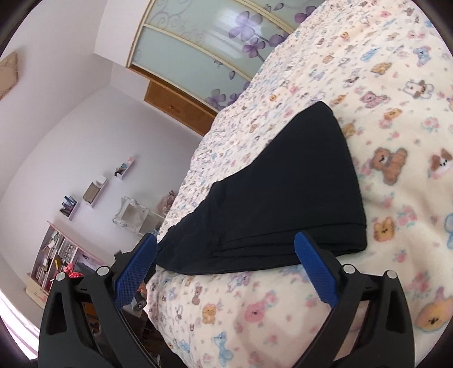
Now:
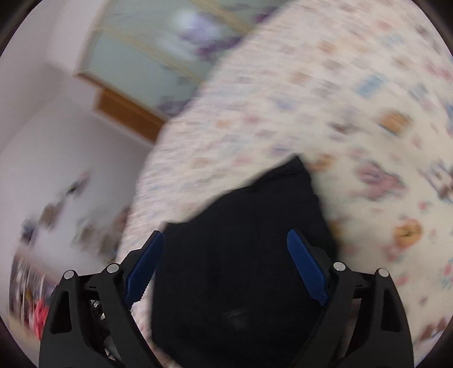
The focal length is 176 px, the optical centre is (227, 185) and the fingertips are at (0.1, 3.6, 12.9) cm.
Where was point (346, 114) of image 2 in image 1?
[353, 72]
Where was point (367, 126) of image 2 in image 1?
[363, 75]
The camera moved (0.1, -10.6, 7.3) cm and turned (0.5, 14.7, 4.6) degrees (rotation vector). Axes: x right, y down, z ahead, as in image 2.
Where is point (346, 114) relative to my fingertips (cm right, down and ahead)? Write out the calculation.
Same point in image 1: (353, 72)
Lens distortion: too large to triangulate
Estimated depth ≈ 13.6 cm
Right of the camera ≈ 12.1 cm
Down from the camera ≈ -7.2 cm
Offset = (right, down, depth) − fingertips = (12.1, -7.2, 13.6) − (0.1, 3.6, 12.9) = (12.0, -10.8, 0.7) cm
Is that point where the fingertips would close? no
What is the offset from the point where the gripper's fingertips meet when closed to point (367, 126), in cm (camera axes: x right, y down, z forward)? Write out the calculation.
Same point in image 1: (363, 75)
Lens distortion: too large to triangulate
Estimated depth ≈ 11.3 cm
Right of the camera ≈ 12.5 cm
Down from the camera ≈ -5.3 cm
Offset = (right, down, depth) − fingertips = (12.5, -5.3, 11.3) − (0.1, 3.6, 12.9) = (12.4, -8.9, -1.6) cm
Is that point where the fingertips would close? no
